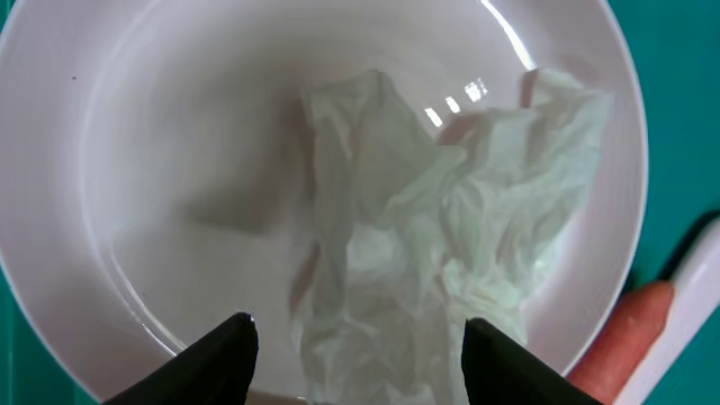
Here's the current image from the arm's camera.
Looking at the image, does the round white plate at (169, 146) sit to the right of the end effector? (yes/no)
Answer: No.
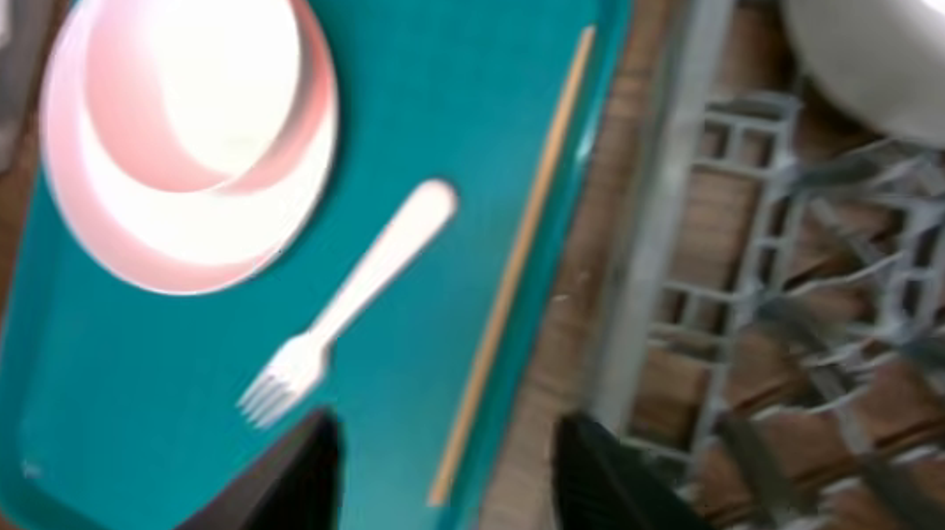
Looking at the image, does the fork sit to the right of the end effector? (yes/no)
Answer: No.
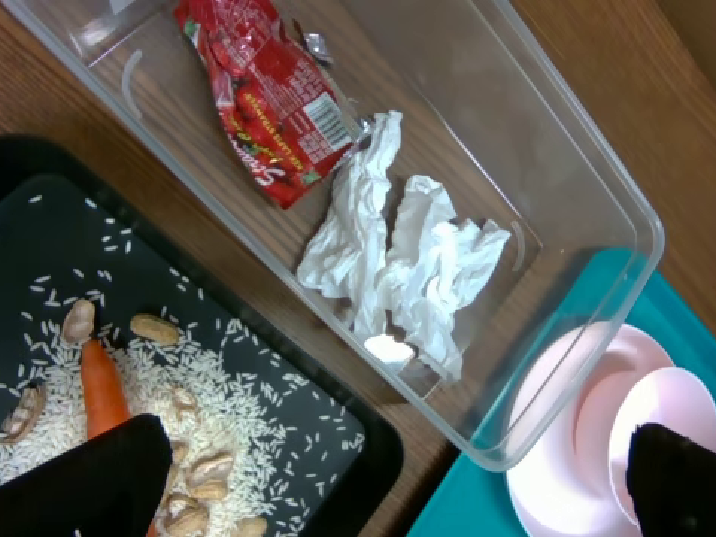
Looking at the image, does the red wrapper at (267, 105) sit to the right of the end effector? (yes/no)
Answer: No.
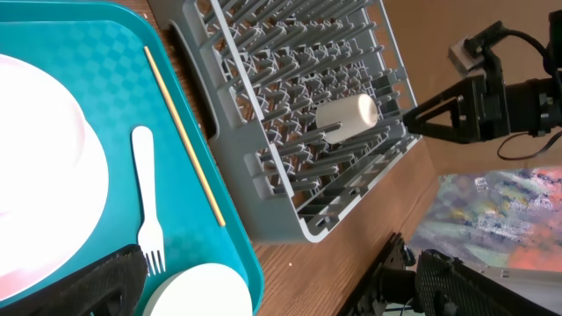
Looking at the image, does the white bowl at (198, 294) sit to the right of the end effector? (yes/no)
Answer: No.
